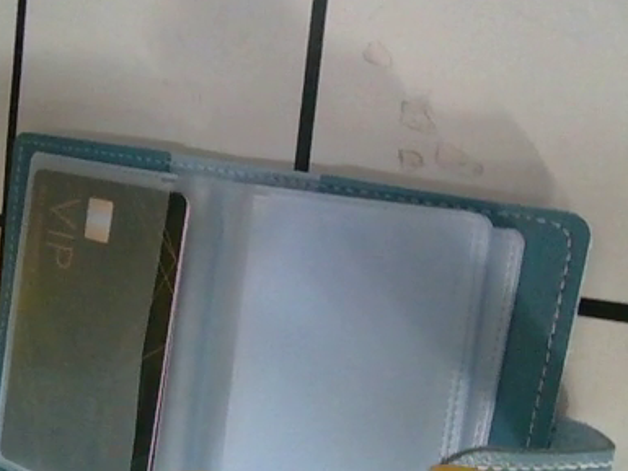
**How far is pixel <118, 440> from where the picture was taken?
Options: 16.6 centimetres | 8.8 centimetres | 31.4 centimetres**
16.6 centimetres

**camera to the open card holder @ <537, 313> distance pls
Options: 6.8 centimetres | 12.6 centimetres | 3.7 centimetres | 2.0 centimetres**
12.6 centimetres

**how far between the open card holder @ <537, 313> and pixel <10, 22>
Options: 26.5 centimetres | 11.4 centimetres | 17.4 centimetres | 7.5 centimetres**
17.4 centimetres

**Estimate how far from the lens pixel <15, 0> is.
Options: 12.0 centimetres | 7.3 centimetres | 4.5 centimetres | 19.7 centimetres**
19.7 centimetres

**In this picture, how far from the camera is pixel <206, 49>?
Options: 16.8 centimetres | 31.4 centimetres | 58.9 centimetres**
16.8 centimetres

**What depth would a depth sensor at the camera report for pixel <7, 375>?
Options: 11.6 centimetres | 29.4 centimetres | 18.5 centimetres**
18.5 centimetres

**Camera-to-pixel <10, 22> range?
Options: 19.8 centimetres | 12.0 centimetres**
19.8 centimetres

